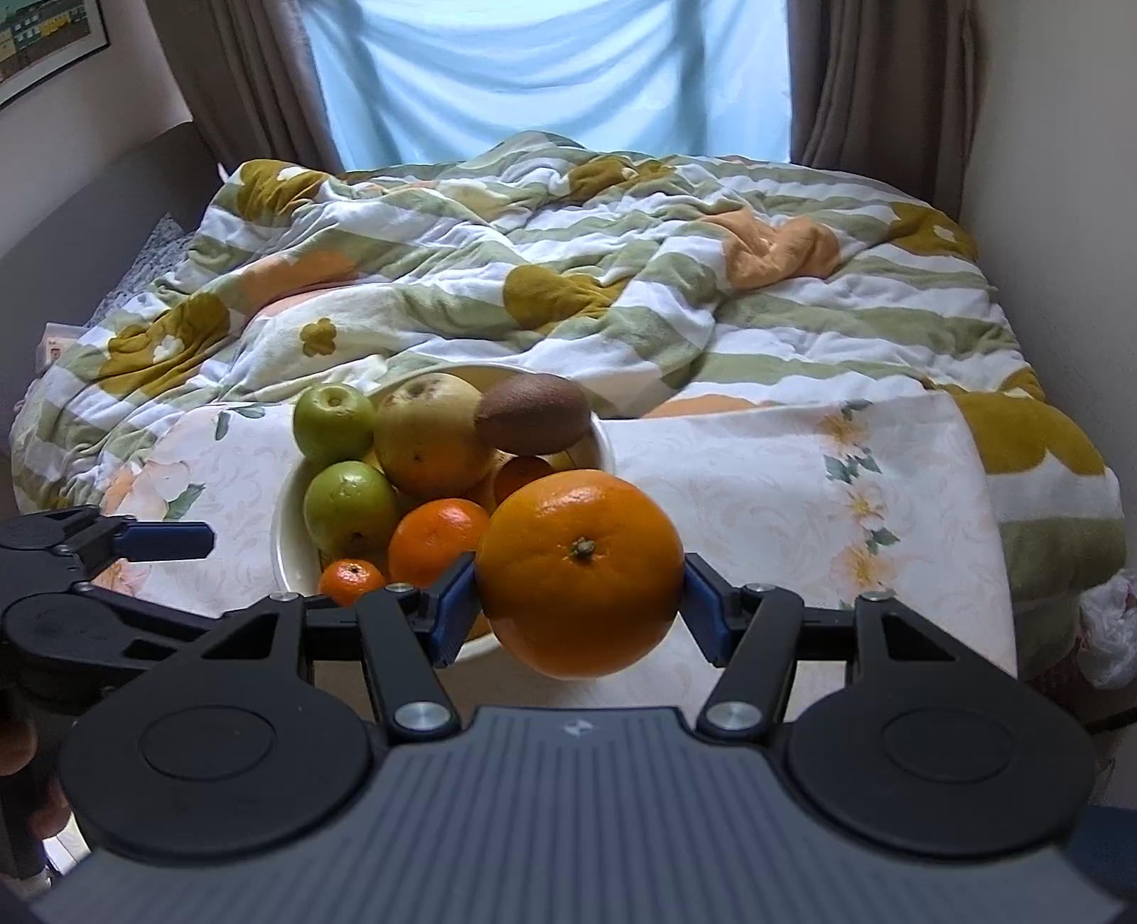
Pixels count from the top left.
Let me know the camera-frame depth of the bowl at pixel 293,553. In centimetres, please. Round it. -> About 25 cm.
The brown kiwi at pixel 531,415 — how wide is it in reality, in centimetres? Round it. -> About 4 cm.
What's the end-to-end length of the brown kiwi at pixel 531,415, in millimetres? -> About 56 mm.
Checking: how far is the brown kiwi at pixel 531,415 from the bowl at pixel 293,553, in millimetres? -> About 150 mm.
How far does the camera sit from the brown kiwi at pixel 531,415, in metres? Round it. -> About 0.25 m.
